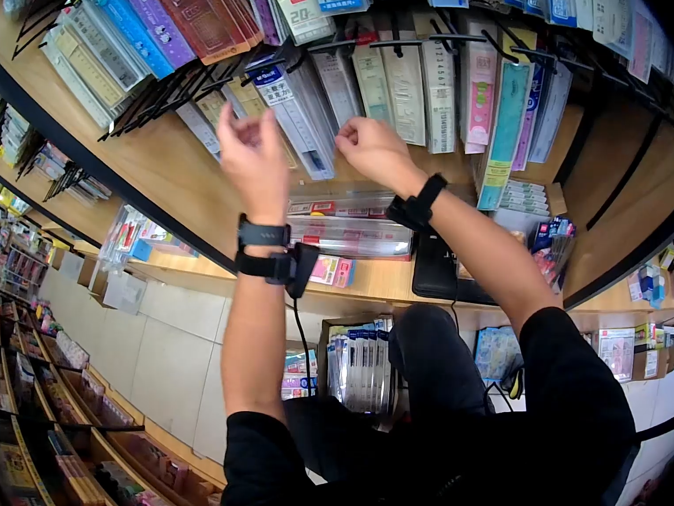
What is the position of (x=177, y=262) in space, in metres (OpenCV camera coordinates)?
(-0.584, 0.035, 0.876)

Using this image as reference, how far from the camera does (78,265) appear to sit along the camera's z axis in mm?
1297

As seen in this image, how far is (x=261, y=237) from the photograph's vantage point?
281mm

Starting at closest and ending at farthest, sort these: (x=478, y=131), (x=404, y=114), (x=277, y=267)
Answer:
(x=277, y=267) → (x=478, y=131) → (x=404, y=114)

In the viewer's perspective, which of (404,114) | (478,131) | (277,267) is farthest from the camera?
(404,114)

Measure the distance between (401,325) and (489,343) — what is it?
54.8 cm

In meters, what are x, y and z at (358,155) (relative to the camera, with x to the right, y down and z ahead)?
(0.028, -0.122, 0.328)

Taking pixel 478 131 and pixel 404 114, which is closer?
pixel 478 131

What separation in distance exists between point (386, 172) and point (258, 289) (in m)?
0.200

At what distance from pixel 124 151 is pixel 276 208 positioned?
35.3 cm

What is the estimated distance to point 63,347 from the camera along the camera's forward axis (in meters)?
1.314

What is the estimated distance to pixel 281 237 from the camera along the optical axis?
289 mm

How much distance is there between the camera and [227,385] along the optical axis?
0.275m

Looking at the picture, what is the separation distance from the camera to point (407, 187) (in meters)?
0.311

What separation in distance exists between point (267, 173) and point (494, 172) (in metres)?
0.373

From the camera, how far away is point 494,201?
1.548ft

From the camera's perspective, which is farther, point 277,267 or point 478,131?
point 478,131

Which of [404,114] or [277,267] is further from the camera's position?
[404,114]

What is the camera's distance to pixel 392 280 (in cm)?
65.8

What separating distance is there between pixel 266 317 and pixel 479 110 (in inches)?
15.72

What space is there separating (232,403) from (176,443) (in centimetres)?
122.1

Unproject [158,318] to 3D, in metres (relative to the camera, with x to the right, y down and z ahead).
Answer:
(-0.972, 0.367, 1.235)

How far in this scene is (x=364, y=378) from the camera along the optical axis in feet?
2.471
